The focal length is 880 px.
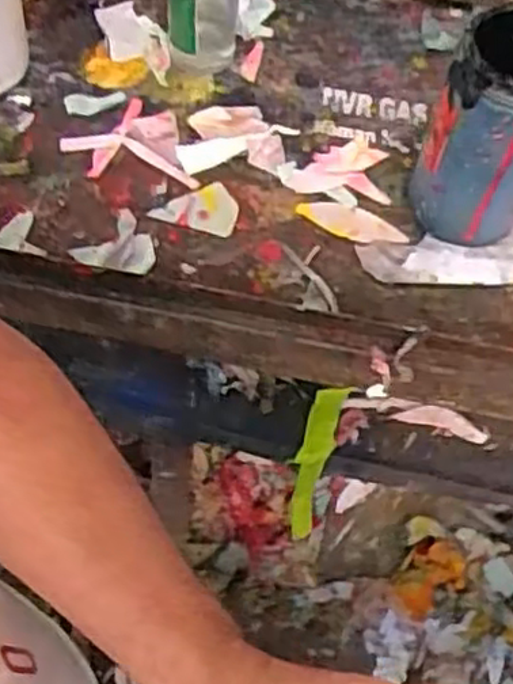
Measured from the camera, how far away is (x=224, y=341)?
68.0 centimetres

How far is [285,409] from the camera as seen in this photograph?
778mm

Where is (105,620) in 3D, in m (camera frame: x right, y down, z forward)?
(-0.070, 0.130, 0.403)

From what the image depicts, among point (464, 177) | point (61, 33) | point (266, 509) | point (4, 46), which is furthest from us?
point (266, 509)

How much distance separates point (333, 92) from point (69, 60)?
0.795 ft

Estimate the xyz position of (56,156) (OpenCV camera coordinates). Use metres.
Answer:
(-0.169, -0.155, 0.759)

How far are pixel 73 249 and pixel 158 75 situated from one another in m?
0.209

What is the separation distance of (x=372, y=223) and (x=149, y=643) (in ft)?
1.520

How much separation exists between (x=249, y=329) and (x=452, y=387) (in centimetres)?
16.5

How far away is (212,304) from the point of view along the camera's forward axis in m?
0.680

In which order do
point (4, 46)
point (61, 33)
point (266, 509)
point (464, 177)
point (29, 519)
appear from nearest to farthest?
point (29, 519)
point (464, 177)
point (4, 46)
point (61, 33)
point (266, 509)

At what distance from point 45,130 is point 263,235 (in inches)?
8.33

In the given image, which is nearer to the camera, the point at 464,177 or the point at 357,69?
the point at 464,177

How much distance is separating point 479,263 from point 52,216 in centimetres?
35.2

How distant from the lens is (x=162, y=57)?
0.825m

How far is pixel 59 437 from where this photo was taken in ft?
1.388

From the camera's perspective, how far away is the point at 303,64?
2.790 ft

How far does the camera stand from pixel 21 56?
779mm

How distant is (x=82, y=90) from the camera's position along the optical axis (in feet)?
2.644

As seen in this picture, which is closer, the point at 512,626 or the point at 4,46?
the point at 4,46

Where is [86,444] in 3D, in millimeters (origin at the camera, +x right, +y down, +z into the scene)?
(-83, 50, 431)

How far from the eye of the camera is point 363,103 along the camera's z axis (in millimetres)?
832

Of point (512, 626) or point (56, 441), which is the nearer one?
point (56, 441)
